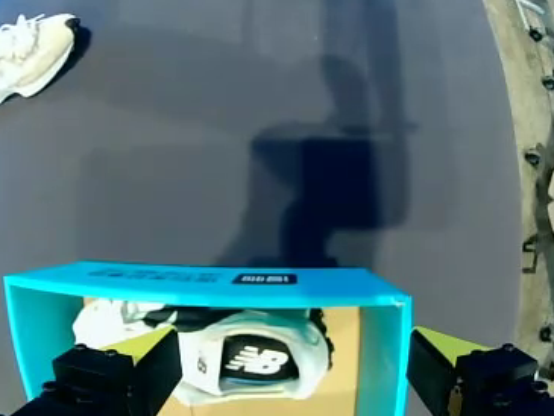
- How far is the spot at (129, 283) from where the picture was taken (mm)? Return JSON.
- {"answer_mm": 253}
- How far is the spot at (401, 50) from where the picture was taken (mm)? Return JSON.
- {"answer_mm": 367}
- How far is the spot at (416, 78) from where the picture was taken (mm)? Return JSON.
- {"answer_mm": 364}
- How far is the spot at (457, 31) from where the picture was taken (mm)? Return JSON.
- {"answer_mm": 366}
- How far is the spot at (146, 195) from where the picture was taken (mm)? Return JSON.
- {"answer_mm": 369}
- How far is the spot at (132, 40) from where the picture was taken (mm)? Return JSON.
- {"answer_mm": 383}
